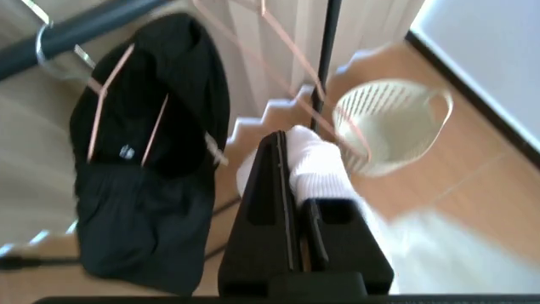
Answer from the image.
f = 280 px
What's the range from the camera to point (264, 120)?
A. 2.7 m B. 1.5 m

B

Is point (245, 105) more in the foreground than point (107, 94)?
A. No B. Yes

A

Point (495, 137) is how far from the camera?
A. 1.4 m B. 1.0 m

A

